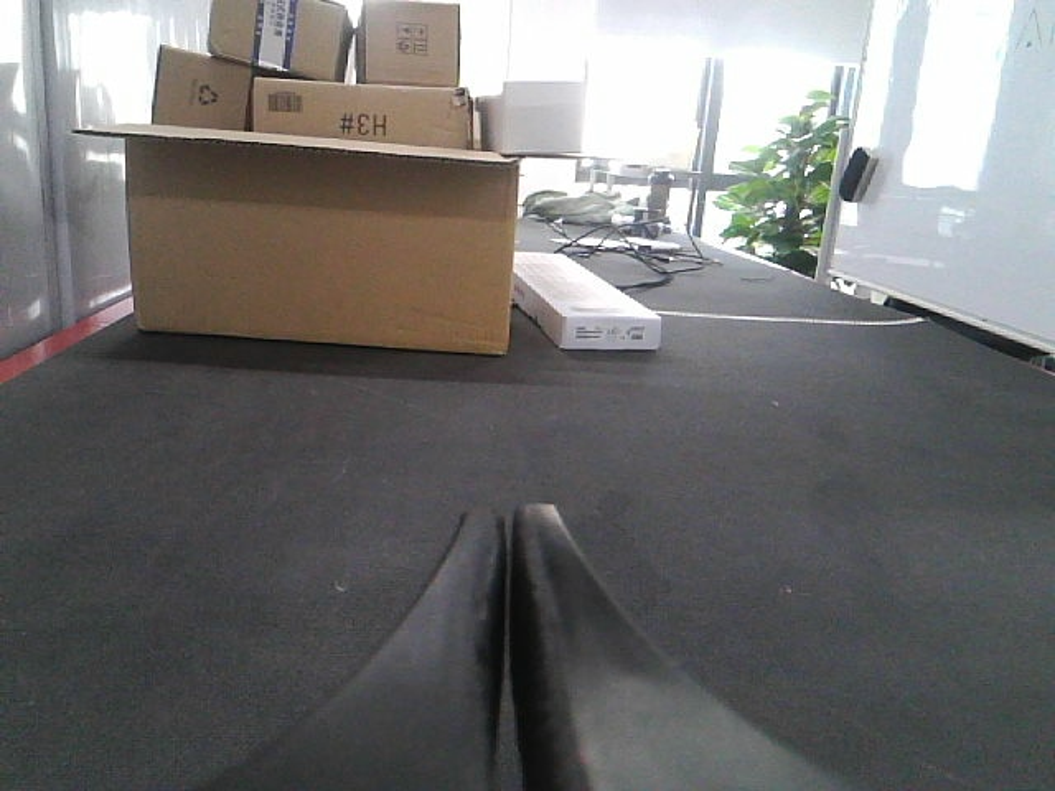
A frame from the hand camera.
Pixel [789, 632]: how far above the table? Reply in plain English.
It's 0.0 inches up.

